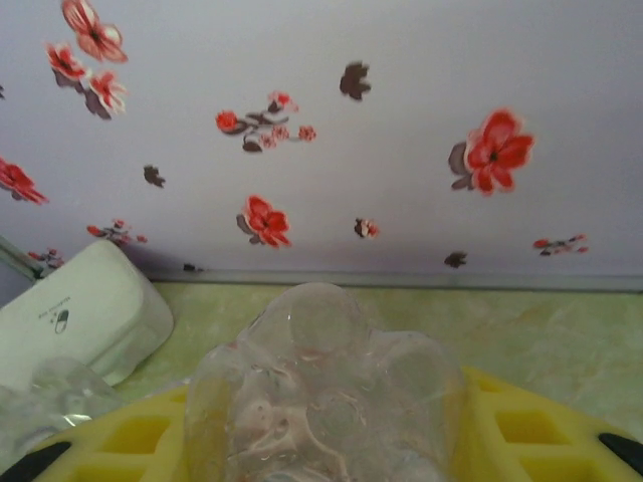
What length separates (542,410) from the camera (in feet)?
0.230

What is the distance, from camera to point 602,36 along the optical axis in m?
0.325

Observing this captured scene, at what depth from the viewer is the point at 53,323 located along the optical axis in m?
0.607

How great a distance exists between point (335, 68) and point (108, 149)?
347 mm

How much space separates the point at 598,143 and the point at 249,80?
1.218 ft

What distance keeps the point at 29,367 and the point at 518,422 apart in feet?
2.283

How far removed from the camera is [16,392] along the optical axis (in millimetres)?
543

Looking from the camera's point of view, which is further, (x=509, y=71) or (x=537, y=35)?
(x=509, y=71)

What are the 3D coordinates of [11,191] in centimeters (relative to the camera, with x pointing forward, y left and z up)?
(65.7, 53.1, 8.6)

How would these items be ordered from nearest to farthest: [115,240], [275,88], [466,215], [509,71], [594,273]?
[509,71], [275,88], [466,215], [594,273], [115,240]

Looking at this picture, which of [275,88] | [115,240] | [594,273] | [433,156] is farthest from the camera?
[115,240]

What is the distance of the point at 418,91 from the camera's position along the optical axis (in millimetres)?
394

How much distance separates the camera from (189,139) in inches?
19.57

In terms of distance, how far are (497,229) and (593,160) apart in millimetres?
141

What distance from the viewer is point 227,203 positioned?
584 millimetres

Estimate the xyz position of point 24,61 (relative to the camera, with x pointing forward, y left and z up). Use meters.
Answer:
(0.448, 0.347, 0.208)

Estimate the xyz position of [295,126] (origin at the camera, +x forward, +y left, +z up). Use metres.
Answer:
(0.454, 0.033, 0.134)

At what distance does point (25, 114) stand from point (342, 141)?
424 mm

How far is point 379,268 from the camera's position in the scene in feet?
2.109

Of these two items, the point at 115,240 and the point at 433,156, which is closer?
the point at 433,156

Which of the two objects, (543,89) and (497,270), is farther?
(497,270)

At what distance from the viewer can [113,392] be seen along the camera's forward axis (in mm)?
598

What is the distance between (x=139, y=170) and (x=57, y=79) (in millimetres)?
144
